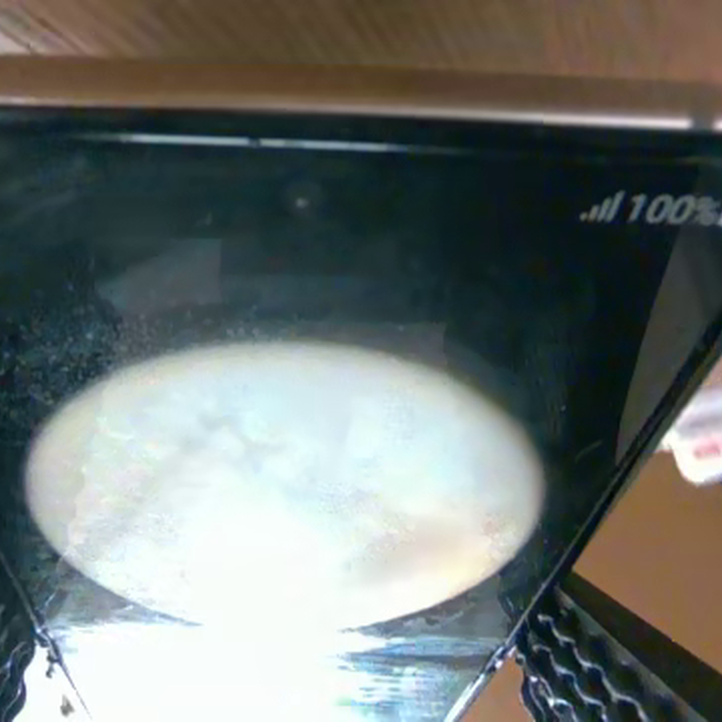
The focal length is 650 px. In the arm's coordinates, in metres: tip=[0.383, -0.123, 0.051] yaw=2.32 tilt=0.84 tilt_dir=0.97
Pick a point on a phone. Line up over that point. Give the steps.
Phone: pixel (301, 317)
Spot straight below the gripper: (281, 592)
Offset right in the picture ≈ 0.007 m
Offset up in the picture ≈ 0.049 m
Picture right, in the arm's axes = (cos(yaw), sin(yaw)) = (cos(2.32), sin(2.32)) = (-0.681, 0.732)
Picture up, in the arm's axes = (-sin(yaw), cos(yaw)) = (-0.732, -0.681)
Move = offset right × picture right + offset up × picture up = 0.007 × (-0.681, 0.732) + 0.049 × (-0.732, -0.681) = (-0.041, -0.028) m
New position = tip + move = (0.383, -0.123) + (-0.041, -0.028) = (0.342, -0.151) m
Length of the move = √((-0.041)² + (-0.028)²) = 0.050 m
Lined up before the move (within 0.02 m)? 0.050 ≥ 0.02, so no
